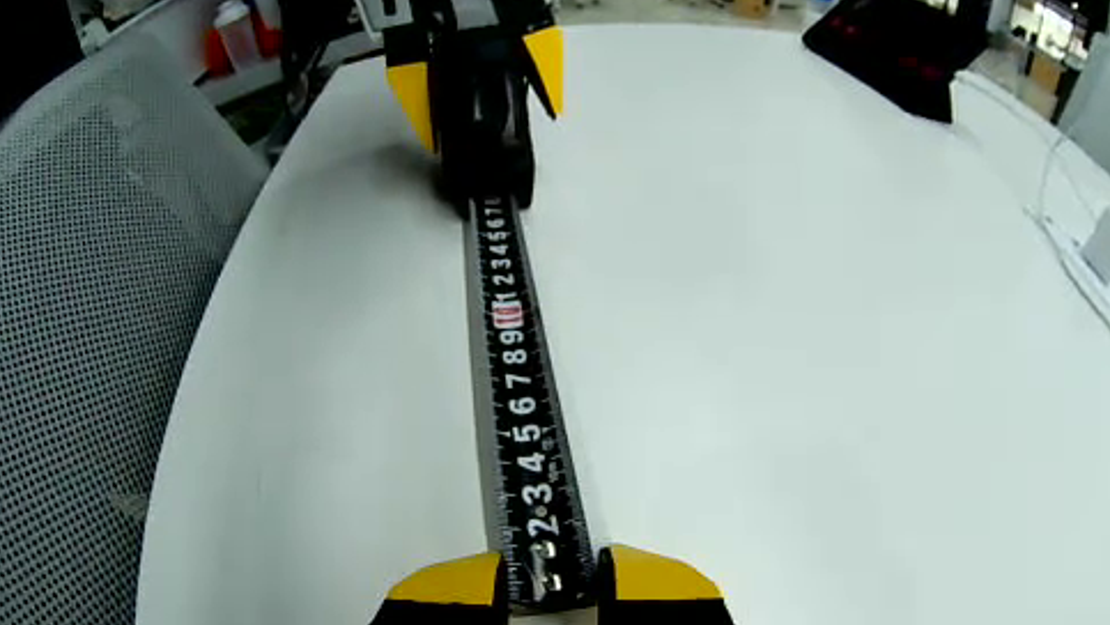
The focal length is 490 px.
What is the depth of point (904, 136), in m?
0.32
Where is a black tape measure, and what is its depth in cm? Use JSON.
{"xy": [545, 548], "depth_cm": 11.8}
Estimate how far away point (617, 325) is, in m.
0.19
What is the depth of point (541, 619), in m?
0.11
